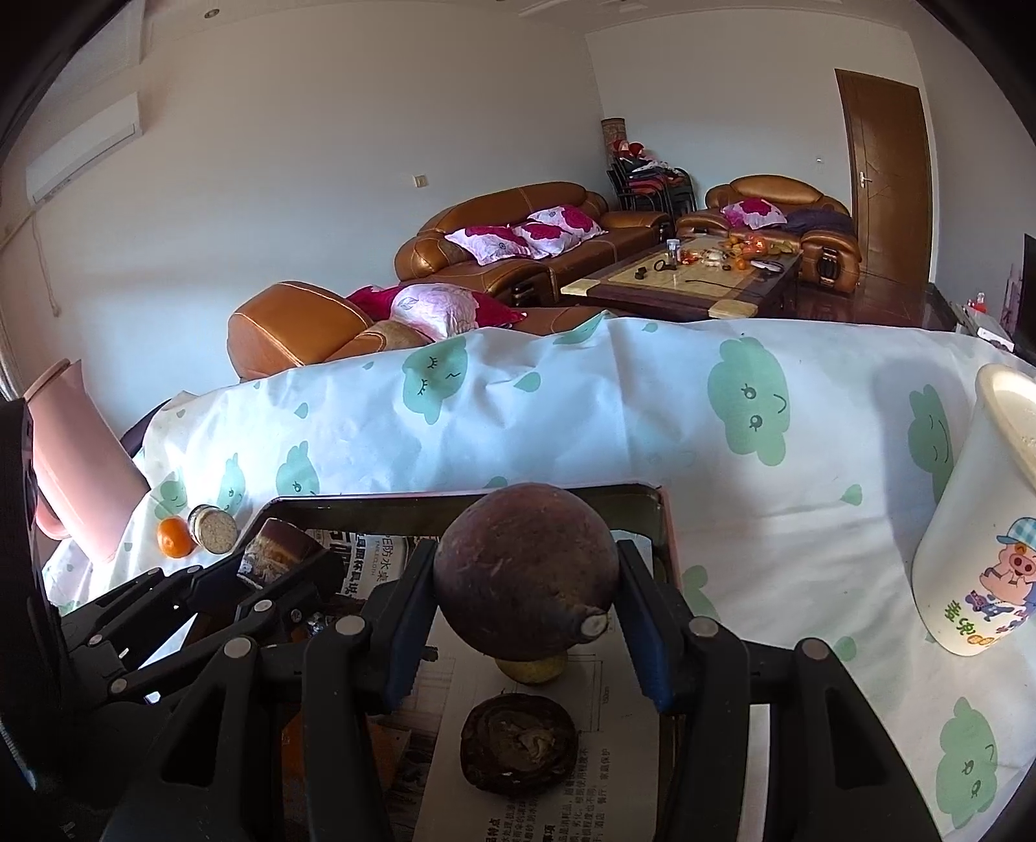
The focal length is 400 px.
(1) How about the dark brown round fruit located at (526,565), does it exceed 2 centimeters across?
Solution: yes
